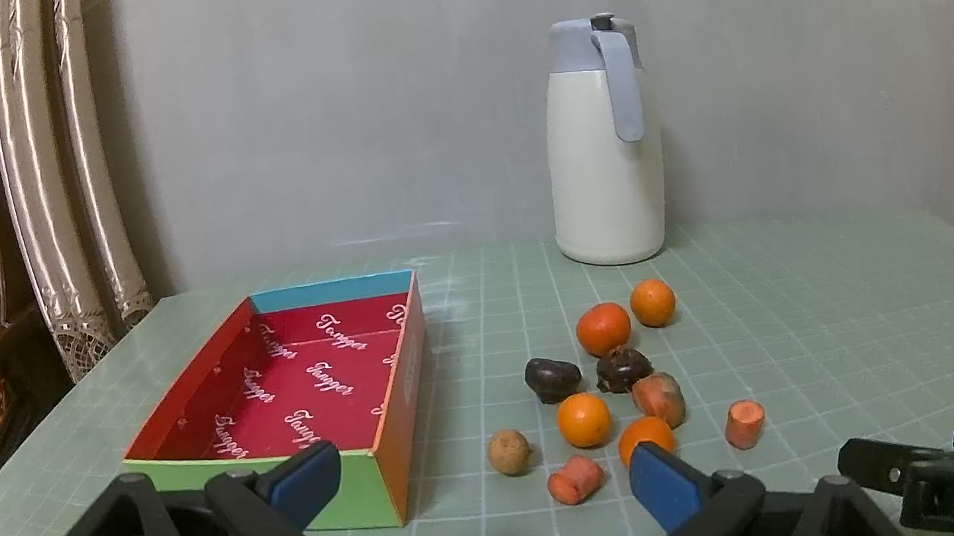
Q: From this photo, how wide is the small brown round fruit at (509,449)? Answer in inches. Answer in JSON.
A: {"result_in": 0.9}
Q: How do the small brown round fruit at (509,449) and the bruised orange fruit at (605,327) compare, which is closer to the camera? Answer in JSON.
A: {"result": "small brown round fruit"}
Q: Give me the range from the camera to the grey lid at (572,46). Answer in inches. Answer in JSON.
A: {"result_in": 16.6}
